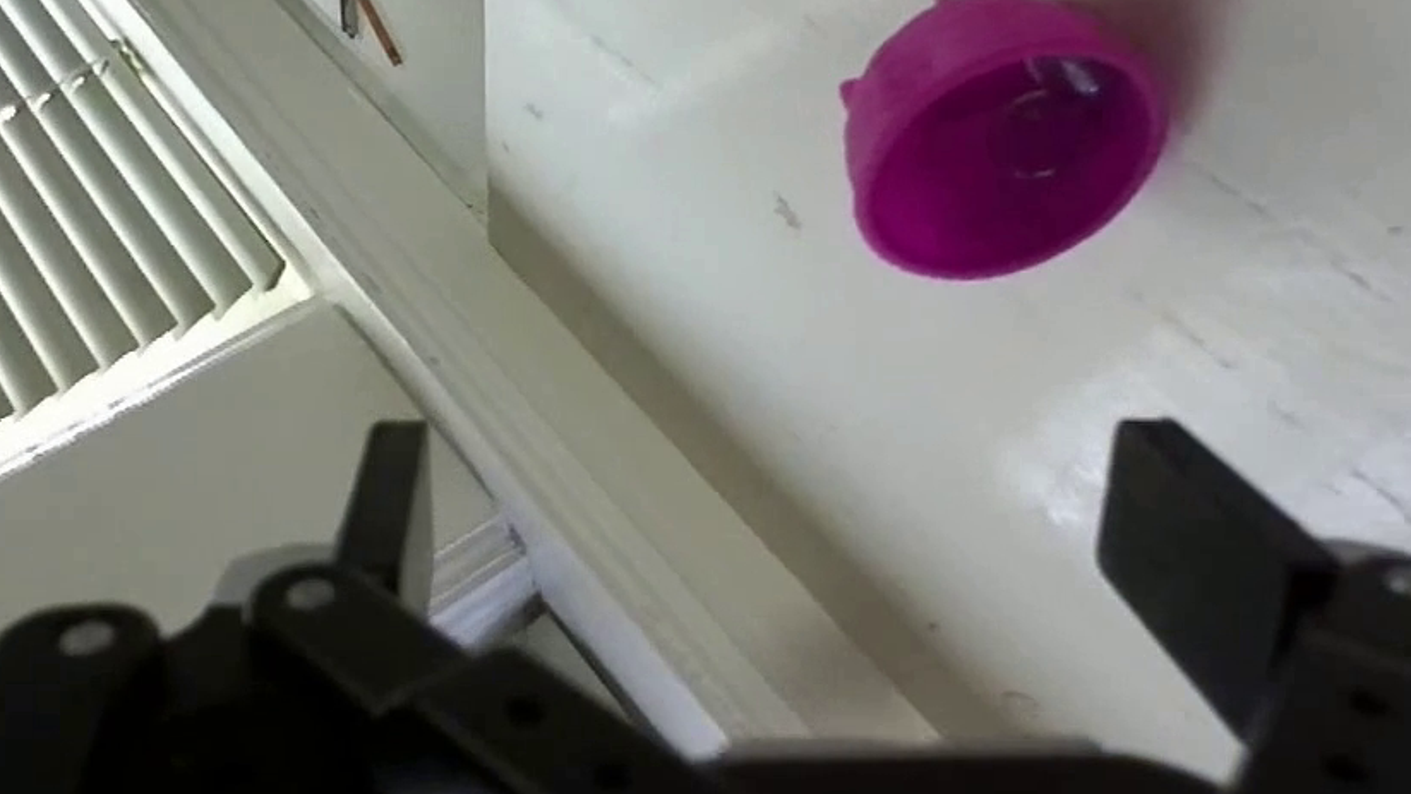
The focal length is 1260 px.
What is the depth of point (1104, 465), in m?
0.309
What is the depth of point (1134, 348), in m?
0.282
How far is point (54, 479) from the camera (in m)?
0.513
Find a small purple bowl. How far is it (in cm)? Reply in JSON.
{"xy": [972, 163], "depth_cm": 26.1}
